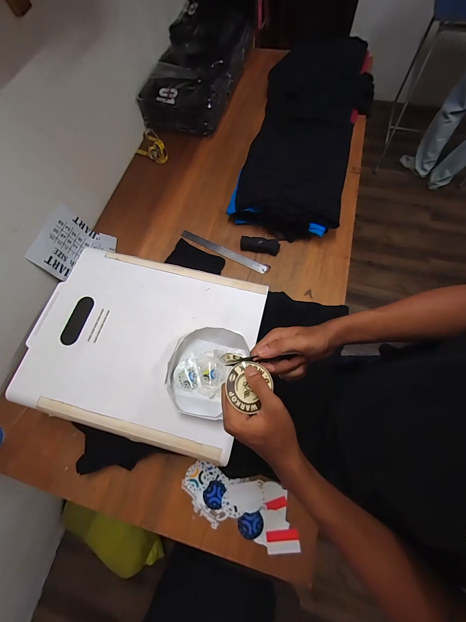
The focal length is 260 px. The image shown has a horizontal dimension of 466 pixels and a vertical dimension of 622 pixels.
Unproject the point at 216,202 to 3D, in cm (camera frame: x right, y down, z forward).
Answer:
(-6.0, -39.7, 94.7)

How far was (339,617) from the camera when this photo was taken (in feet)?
3.630

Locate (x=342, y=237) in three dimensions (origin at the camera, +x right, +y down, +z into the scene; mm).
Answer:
(367, -246, 868)

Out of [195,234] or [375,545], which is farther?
[195,234]

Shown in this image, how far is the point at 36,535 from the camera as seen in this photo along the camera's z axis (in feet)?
4.472

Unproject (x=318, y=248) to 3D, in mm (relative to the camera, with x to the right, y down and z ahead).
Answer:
(284, -207, 854)

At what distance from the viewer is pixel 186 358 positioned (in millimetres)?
568

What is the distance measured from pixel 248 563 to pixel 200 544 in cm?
11.0

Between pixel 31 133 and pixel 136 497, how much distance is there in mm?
1183

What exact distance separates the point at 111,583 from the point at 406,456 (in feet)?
4.950

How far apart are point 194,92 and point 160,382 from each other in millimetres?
1042

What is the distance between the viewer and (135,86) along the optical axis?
112.9cm

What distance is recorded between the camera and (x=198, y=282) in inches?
25.32

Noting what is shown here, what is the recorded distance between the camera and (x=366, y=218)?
1889mm

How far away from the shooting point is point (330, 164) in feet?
3.007

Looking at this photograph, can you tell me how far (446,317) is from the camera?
0.377m

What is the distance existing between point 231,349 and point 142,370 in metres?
0.203

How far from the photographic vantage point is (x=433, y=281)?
1.676 m

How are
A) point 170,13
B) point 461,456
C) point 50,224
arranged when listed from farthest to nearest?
point 170,13, point 50,224, point 461,456

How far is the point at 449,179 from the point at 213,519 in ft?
8.173

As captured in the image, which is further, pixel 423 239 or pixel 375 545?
pixel 423 239

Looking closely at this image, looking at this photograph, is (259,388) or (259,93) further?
(259,93)

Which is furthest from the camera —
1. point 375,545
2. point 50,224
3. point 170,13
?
point 170,13
